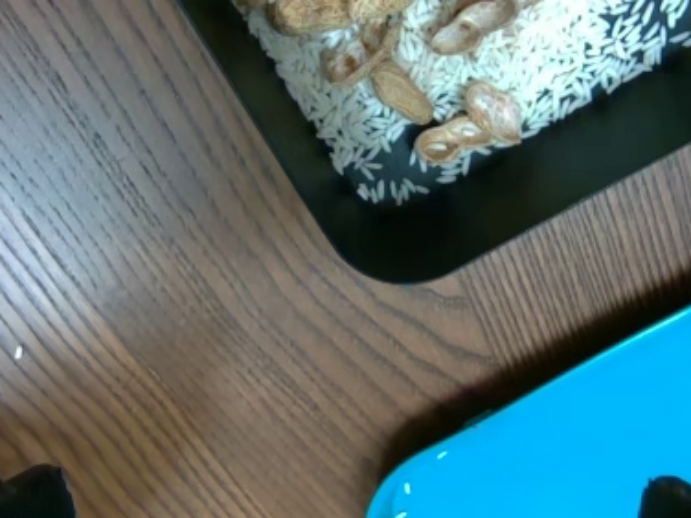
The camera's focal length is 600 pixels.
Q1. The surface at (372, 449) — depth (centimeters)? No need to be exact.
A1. 25 cm

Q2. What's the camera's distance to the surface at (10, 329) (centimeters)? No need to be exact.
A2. 21 cm

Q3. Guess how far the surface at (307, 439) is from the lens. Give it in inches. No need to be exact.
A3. 10 in

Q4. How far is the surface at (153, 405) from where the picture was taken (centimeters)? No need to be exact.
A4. 23 cm

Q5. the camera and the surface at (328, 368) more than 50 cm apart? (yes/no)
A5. No

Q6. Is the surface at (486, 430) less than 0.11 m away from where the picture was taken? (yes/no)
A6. No

